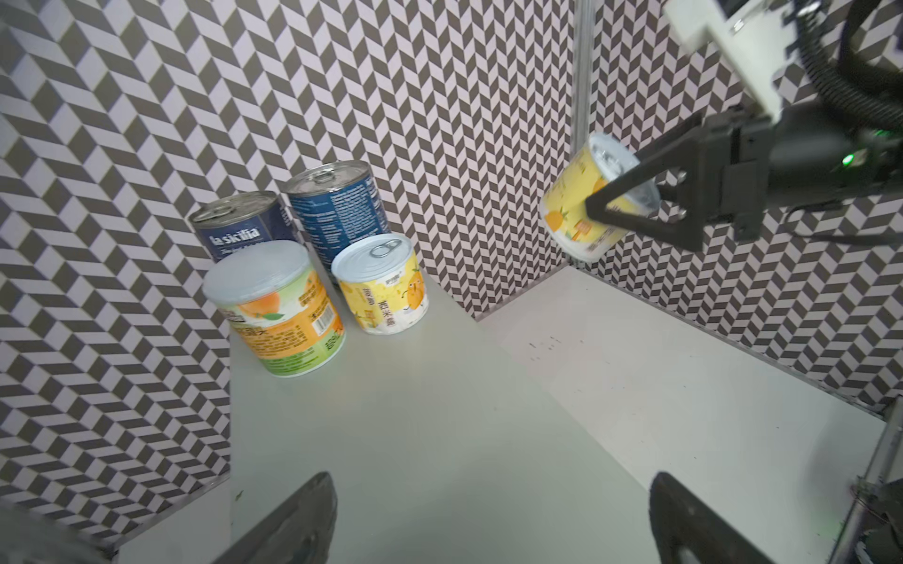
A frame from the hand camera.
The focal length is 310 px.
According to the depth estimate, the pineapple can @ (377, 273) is 268 mm from the camera.
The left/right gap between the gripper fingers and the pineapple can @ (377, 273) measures 90 mm to the left.
